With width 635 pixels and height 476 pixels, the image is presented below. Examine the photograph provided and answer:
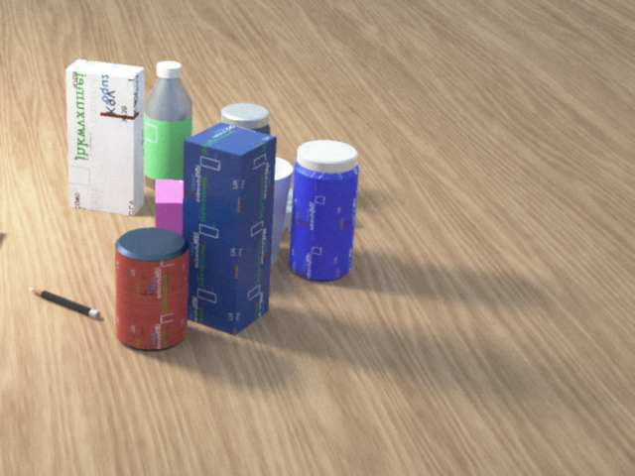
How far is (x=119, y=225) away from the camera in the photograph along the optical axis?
159.2 centimetres

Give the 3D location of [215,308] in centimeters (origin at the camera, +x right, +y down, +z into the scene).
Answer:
(-10.7, 7.5, 136.2)

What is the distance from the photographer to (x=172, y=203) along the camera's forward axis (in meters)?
1.424

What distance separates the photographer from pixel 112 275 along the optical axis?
147.2 centimetres

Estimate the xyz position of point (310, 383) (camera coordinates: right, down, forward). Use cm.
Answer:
(-0.7, 14.5, 128.6)

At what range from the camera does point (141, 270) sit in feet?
4.197

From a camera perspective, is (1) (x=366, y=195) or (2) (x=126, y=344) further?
(1) (x=366, y=195)

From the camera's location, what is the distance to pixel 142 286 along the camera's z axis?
128.7cm

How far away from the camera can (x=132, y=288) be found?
1.291m

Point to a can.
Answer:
(151, 289)

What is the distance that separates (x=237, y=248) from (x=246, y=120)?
327mm

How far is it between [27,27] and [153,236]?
1134 mm

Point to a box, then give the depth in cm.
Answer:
[105, 137], 158.1 cm

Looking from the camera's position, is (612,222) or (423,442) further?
(612,222)

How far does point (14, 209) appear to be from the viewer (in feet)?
5.302

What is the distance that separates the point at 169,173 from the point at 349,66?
0.632 metres

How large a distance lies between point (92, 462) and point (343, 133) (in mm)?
895

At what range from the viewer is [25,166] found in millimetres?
1745

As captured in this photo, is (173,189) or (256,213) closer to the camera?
(256,213)
